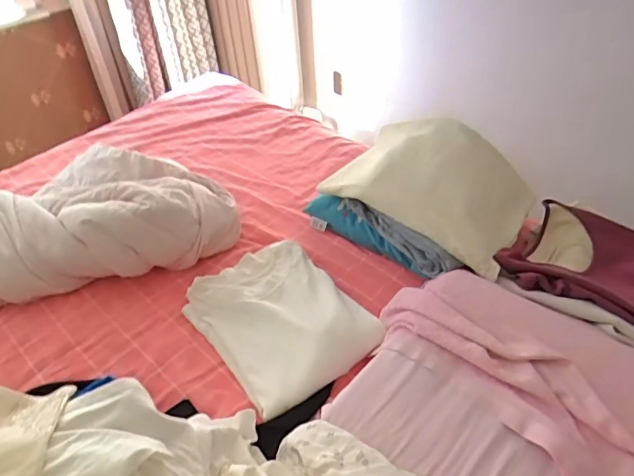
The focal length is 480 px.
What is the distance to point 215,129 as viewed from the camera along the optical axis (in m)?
1.59

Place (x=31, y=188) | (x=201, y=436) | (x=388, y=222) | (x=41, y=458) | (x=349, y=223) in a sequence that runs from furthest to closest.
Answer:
(x=31, y=188)
(x=349, y=223)
(x=388, y=222)
(x=201, y=436)
(x=41, y=458)

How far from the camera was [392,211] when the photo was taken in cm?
90.8

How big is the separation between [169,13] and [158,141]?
1.00 m

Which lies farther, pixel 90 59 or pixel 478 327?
pixel 90 59

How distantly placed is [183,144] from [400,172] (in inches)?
32.64

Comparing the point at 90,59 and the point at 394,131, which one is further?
the point at 90,59

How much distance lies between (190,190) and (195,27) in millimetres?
1711

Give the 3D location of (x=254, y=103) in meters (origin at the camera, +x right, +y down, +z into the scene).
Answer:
(-0.223, -0.483, 1.719)

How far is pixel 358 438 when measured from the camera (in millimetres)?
630

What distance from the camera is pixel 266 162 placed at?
4.594 ft

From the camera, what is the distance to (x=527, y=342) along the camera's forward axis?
69.6cm

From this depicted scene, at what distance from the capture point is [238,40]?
257.3 cm

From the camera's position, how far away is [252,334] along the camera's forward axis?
84.1 centimetres

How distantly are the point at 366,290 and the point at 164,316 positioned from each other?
405 mm

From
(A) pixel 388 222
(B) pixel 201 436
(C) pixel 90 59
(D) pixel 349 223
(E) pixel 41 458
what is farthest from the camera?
(C) pixel 90 59

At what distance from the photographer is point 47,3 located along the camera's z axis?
84.69 inches

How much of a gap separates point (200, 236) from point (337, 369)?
0.42 meters

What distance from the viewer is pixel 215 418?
0.77 meters

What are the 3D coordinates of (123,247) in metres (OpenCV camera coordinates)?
(-0.379, 0.019, 0.941)

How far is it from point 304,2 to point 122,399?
7.044 ft

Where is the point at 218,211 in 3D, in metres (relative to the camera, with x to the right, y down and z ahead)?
(-0.217, -0.058, 1.055)
